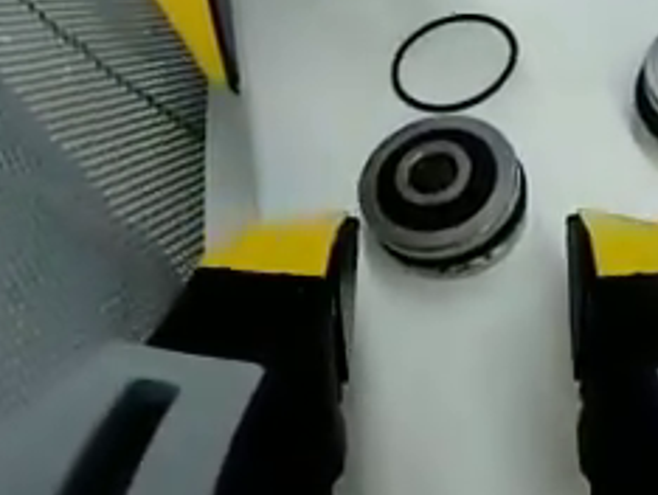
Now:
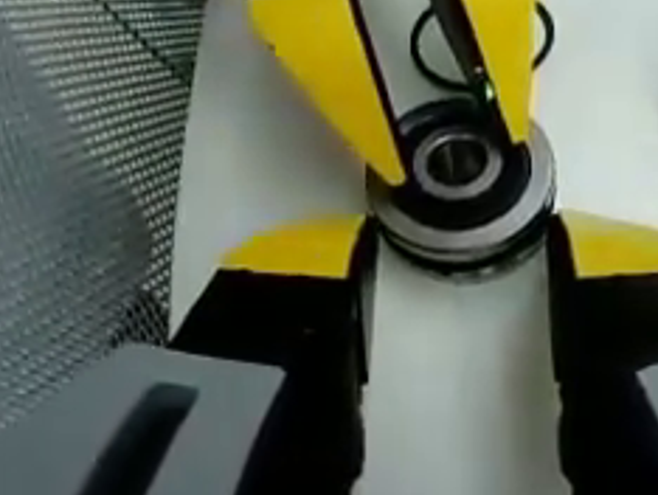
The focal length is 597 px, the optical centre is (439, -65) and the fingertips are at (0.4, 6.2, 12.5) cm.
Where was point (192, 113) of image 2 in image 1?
[209, 165]
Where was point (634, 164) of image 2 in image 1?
[594, 156]
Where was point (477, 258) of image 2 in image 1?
[455, 254]
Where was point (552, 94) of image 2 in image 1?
[514, 101]
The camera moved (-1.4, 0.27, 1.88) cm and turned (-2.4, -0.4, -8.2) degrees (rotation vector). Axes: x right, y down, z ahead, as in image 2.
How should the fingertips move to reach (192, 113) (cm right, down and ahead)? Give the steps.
Match in image 1: (209, 165)
Lens distortion: too large to triangulate
Depth by eye ≈ 16.8 cm
Right of the camera ≈ -7.7 cm
Down from the camera ≈ 5.5 cm
From the fingertips = (right, down, depth) - fingertips = (-7.7, 5.5, 16.8) - (0.4, 6.2, 12.5) = (-8.1, -0.7, 4.3) cm
Between the fingers? no
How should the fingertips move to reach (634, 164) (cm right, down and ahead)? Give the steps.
Match in image 1: (594, 156)
Lens distortion: too large to triangulate
Depth by eye ≈ 13.5 cm
Right of the camera ≈ 4.8 cm
Down from the camera ≈ 5.7 cm
From the fingertips = (right, down, depth) - fingertips = (4.8, 5.7, 13.5) - (0.4, 6.2, 12.5) = (4.4, -0.5, 1.0) cm
Between the fingers? maybe
